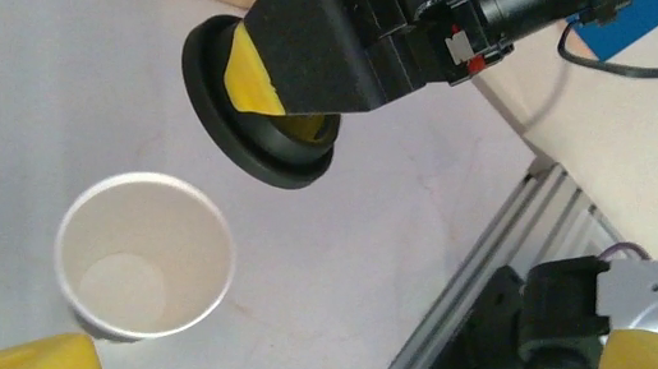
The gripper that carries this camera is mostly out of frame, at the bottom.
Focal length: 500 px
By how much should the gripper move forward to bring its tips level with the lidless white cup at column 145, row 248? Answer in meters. 0.219 m
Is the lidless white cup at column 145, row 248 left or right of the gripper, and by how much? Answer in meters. 0.139 m to the left
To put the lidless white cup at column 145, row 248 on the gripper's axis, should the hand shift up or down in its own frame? down
